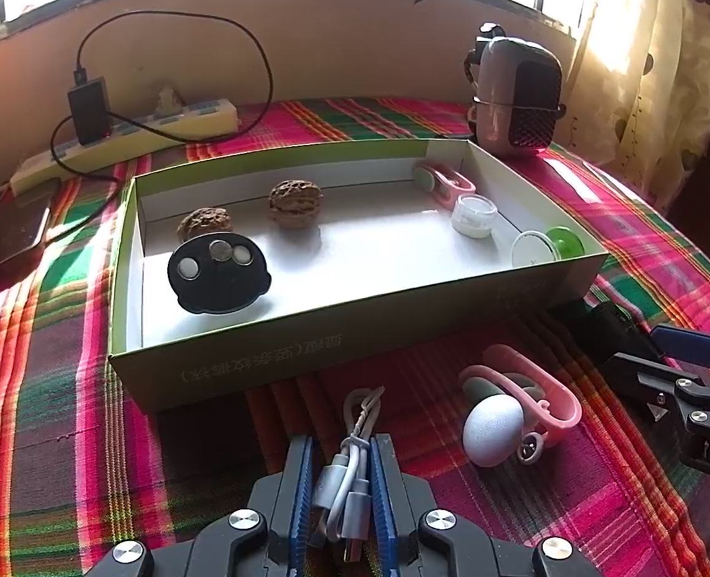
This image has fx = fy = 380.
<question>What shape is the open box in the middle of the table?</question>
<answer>The open box is rectangular.</answer>
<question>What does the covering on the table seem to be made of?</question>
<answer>Woven fabric</answer>
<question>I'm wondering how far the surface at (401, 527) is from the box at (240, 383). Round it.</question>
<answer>Around 8 cm.</answer>
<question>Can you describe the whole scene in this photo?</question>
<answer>A table with a bright plaid cloth holds a shallow open box with walnuts, small containers and other little objects inside. A bundled cable sits between two gripper jaws in front, and a pink and silver object lies to the right. A power strip with a plugged-in adapter and a curtain can be seen in the background.</answer>
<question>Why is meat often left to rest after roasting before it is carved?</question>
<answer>Resting lets the juices settle back into the meat so that fewer run out when it is cut.</answer>
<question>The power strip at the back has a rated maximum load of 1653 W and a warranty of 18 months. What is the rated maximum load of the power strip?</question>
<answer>The power strip's rated maximum load is 1653 W.</answer>
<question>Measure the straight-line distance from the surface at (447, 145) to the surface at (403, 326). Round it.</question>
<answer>approx 18 cm</answer>
